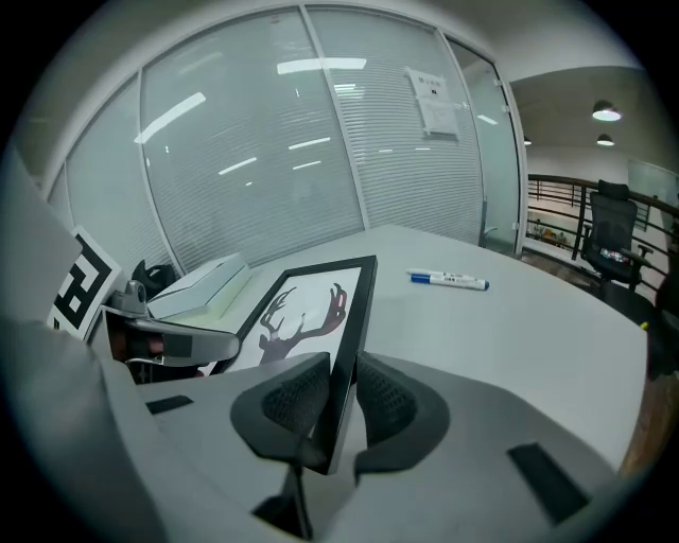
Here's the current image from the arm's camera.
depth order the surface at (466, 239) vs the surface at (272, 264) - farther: The surface at (466, 239).
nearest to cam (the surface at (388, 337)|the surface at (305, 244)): The surface at (388, 337).
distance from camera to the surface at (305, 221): 80.7 centimeters.
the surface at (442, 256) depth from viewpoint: 37.6 centimeters.
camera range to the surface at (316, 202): 78.4 centimeters.
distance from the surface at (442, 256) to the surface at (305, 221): 66.4 centimeters.
